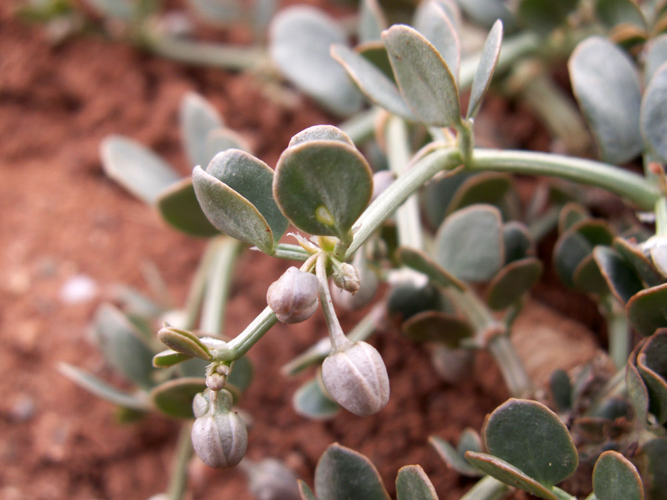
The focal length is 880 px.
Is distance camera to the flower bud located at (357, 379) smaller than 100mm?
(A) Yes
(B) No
A
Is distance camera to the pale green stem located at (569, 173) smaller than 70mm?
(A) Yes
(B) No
B
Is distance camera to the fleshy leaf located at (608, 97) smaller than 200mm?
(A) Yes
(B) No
A
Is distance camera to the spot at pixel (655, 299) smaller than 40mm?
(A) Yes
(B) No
B
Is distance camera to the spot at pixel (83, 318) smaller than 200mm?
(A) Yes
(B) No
A
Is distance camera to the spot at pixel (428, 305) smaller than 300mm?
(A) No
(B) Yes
B
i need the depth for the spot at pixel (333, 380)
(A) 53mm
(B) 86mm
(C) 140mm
B
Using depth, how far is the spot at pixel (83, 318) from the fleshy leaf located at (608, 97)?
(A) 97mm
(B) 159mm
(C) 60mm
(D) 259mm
A
